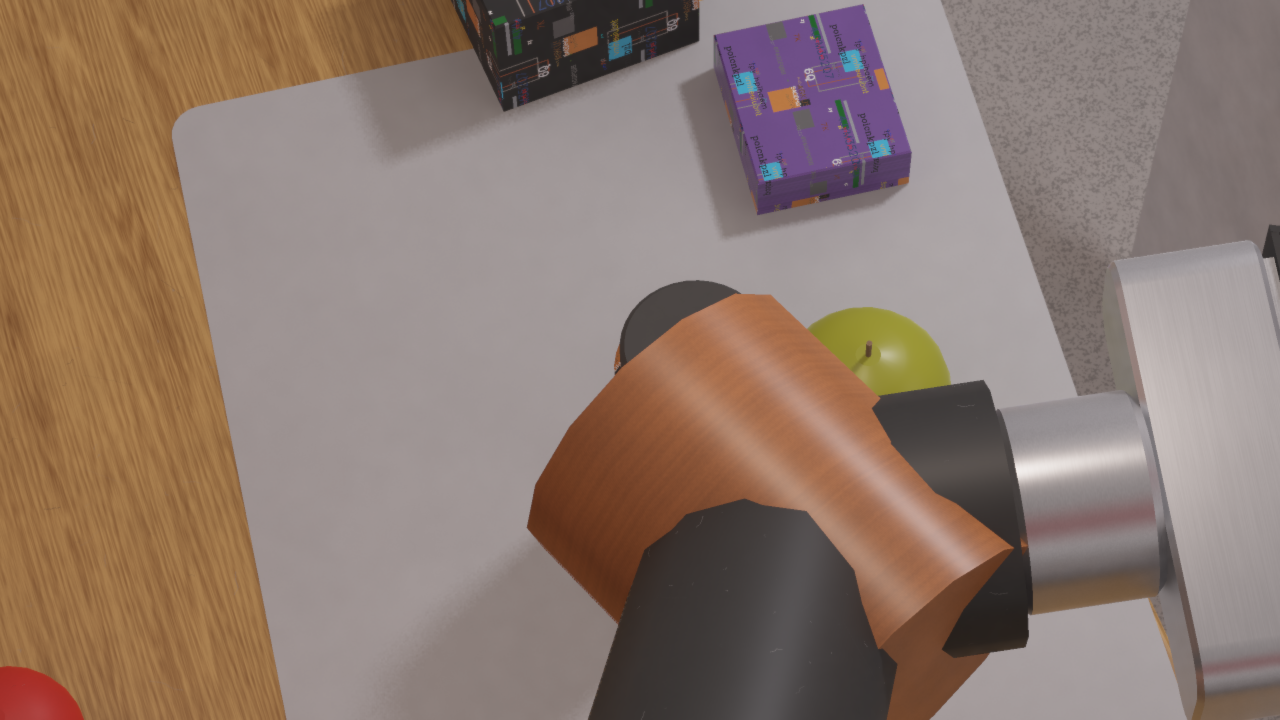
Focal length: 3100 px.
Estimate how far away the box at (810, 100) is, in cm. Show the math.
True size ≈ 8.9 cm
Opposite edges: (793, 18), (831, 199)
Size in pixels = √((831 - 793)² + (199 - 18)²) = 185 px
Depth = focal length × true size / size in pixels = 3100 × 8.9 / 185 = 149.1 cm
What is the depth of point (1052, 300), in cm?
244.4
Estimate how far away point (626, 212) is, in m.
1.43
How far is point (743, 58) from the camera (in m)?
1.43
